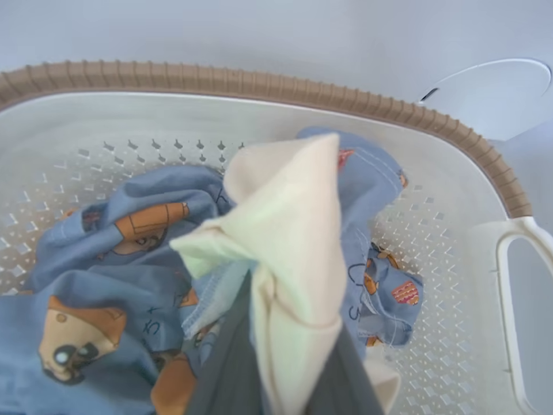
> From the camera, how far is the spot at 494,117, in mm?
251 mm
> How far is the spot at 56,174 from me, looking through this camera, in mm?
139 mm
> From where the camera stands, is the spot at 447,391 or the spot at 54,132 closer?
the spot at 54,132
